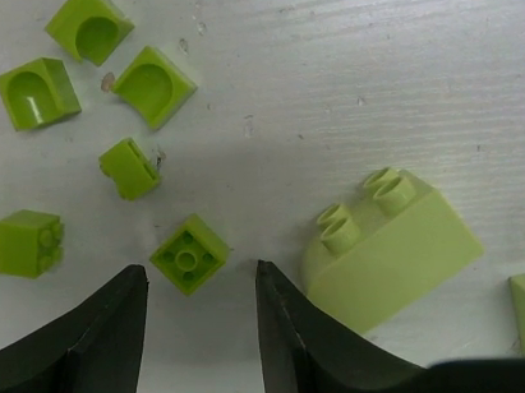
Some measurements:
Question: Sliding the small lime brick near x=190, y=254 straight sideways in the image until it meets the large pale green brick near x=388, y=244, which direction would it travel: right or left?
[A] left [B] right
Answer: B

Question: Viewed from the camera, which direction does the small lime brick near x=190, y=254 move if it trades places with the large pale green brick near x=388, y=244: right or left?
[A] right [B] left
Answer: A

